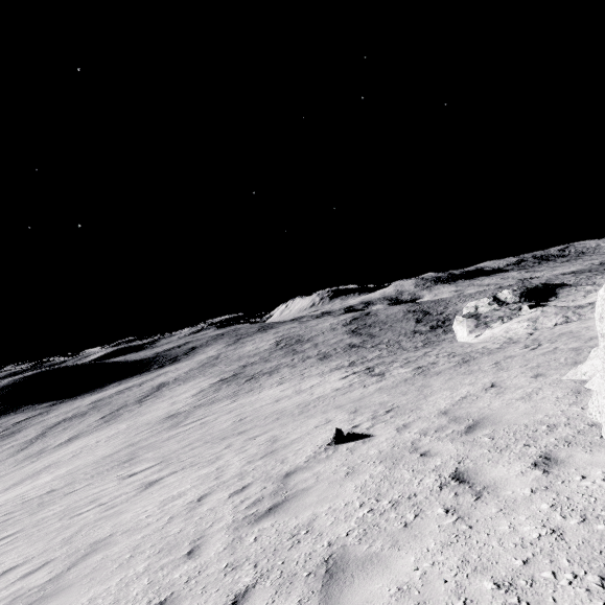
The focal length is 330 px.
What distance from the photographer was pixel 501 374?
10770 mm

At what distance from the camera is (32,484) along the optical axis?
934 inches

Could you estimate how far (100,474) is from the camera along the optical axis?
15.6m

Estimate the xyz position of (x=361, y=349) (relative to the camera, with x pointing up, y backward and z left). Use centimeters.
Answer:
(-805, -5393, -950)

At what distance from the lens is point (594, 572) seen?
2360 mm

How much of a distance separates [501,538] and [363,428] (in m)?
6.40

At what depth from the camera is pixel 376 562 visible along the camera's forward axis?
131 inches

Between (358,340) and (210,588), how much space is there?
6205 cm

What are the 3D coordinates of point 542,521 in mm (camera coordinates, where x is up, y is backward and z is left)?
(-2089, -3077, -2263)

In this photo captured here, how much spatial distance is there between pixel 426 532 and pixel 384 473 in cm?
215

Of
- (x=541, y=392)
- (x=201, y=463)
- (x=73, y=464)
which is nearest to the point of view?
(x=541, y=392)

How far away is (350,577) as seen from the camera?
3.23 m

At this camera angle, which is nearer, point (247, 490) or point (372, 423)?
point (247, 490)

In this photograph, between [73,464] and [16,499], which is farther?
[73,464]

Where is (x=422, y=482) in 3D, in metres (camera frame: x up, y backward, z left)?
(-2.66, -4.80, -1.76)

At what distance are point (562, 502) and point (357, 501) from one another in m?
2.61

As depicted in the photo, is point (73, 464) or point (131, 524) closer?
point (131, 524)

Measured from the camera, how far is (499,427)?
19.6 ft

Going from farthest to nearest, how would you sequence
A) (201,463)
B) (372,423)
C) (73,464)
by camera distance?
(73,464) > (201,463) > (372,423)

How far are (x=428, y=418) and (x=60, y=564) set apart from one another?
8.36 metres

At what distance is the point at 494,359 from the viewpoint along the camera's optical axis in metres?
14.6

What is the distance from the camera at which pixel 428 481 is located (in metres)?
4.76

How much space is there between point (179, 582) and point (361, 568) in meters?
2.56
